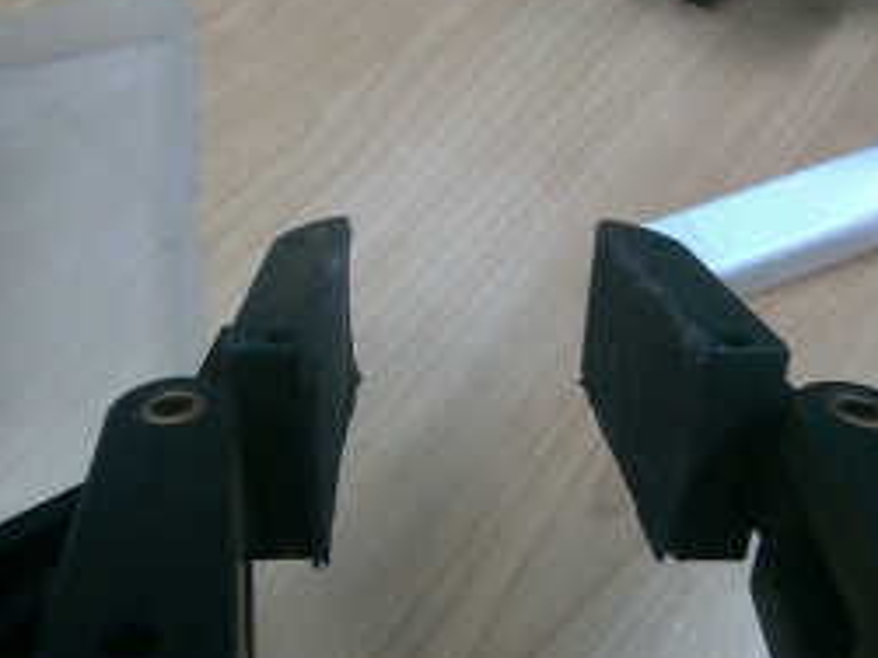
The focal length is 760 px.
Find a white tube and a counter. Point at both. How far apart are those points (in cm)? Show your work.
White tube: pixel (837, 204), depth ≈ 17.3 cm
Counter: pixel (501, 50), depth ≈ 24.0 cm
Gap in the image plane ≈ 8.7 cm
Depth gap = 24.0 - 17.3 = 6.7 cm
Distance = sqrt(gap in the image plane^2 + depth gap^2) = sqrt(8.7^2 + 6.7^2) = 11.0 cm
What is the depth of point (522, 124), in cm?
22.1
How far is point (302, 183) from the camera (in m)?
0.215
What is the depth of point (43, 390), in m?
0.185
